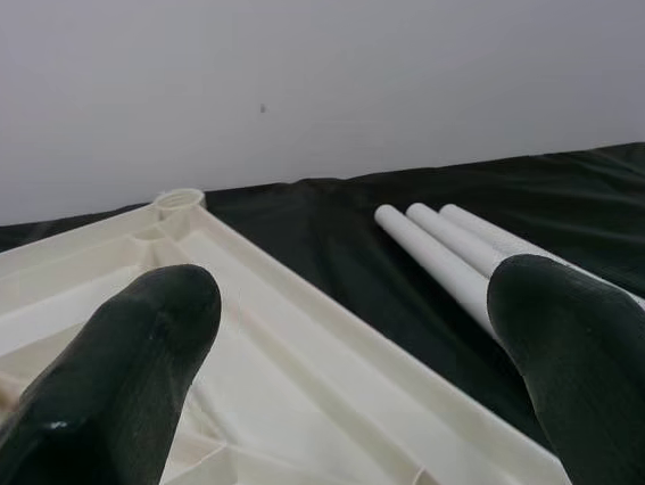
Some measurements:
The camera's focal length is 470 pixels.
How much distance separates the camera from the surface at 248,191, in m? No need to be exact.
0.58 m.
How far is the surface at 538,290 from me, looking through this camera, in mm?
85 mm.
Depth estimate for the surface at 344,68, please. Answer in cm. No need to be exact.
55 cm.
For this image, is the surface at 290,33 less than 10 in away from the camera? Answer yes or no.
No.
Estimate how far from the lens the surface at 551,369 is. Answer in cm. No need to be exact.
8 cm.
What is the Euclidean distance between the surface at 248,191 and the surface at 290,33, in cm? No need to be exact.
19 cm.
